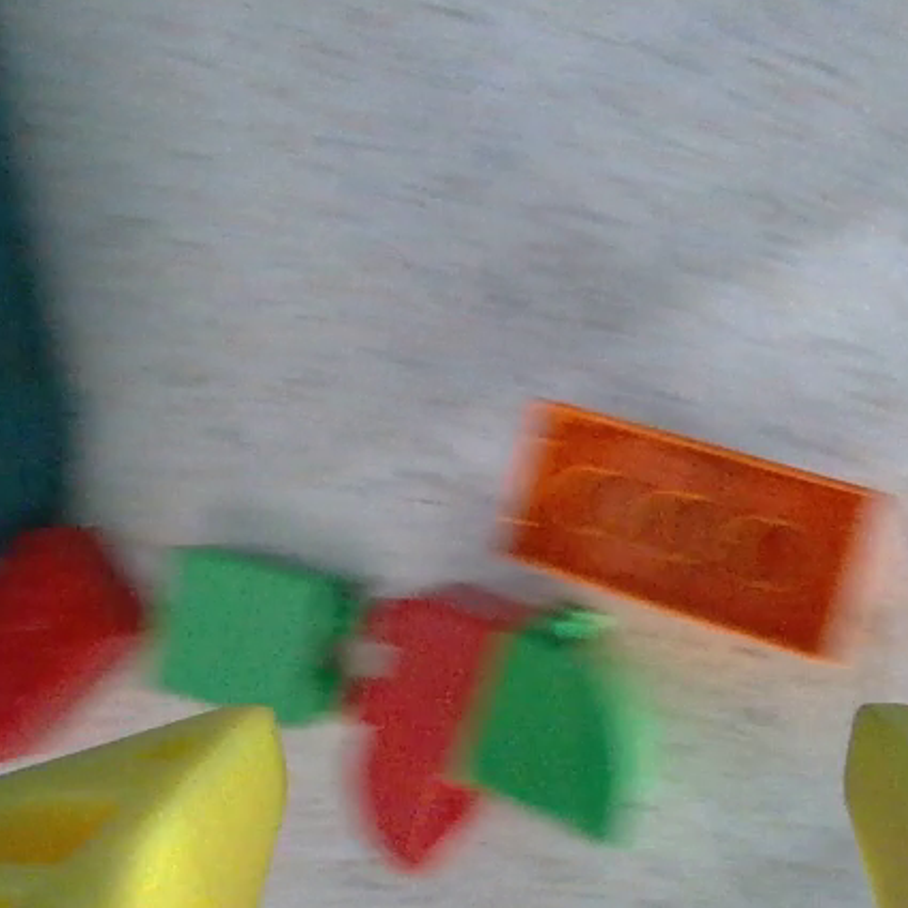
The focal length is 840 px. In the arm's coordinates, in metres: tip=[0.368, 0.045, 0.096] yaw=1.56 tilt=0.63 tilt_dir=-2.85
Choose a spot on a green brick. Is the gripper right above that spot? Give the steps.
Green brick: at (552, 729)
Going straight down, the gripper lands at: (629, 677)
Offset right in the image: about -0.014 m
Offset up in the image: about -0.009 m
Image right, in the arm's axes = (cos(yaw), sin(yaw)) = (cos(1.56), sin(1.56)) = (0.011, 1.000)
Image up, in the arm's axes = (-sin(yaw), cos(yaw)) = (-1.000, 0.011)
Move = offset right * image right + offset up * image up = -0.014 * (0.011, 1.000) + (-0.009) * (-1.000, 0.011) = (0.009, -0.014) m
Goal = tip + move = (0.368, 0.045) + (0.009, -0.014) = (0.377, 0.031) m
Distance to move = sqrt(0.009^2 + (-0.014)^2) = 0.017 m
Lined up (within 0.02 m)? 0.017 < 0.02, so yes
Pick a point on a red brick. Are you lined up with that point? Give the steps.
Red brick: at (415, 718)
Going straight down, the gripper lands at: (629, 677)
Offset right in the image: about -0.039 m
Offset up in the image: about -0.008 m
Image right, in the arm's axes = (cos(yaw), sin(yaw)) = (cos(1.56), sin(1.56)) = (0.011, 1.000)
Image up, in the arm's axes = (-sin(yaw), cos(yaw)) = (-1.000, 0.011)
Move = offset right * image right + offset up * image up = -0.039 * (0.011, 1.000) + (-0.008) * (-1.000, 0.011) = (0.008, -0.039) m
Goal = tip + move = (0.368, 0.045) + (0.008, -0.039) = (0.376, 0.006) m
Distance to move = sqrt(0.008^2 + (-0.039)^2) = 0.040 m
Lined up (within 0.02 m)? 0.040 >= 0.02, so no
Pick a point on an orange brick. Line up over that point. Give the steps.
Orange brick: at (693, 526)
Going straight down, the gripper lands at: (629, 677)
Offset right in the image: about 0.012 m
Offset up in the image: about 0.026 m
Image right, in the arm's axes = (cos(yaw), sin(yaw)) = (cos(1.56), sin(1.56)) = (0.011, 1.000)
Image up, in the arm's axes = (-sin(yaw), cos(yaw)) = (-1.000, 0.011)
Move = offset right * image right + offset up * image up = 0.012 * (0.011, 1.000) + 0.026 * (-1.000, 0.011) = (-0.026, 0.012) m
Goal = tip + move = (0.368, 0.045) + (-0.026, 0.012) = (0.342, 0.057) m
Distance to move = sqrt((-0.026)^2 + 0.012^2) = 0.029 m
Already lined up (within 0.02 m)? 0.029 >= 0.02, so no
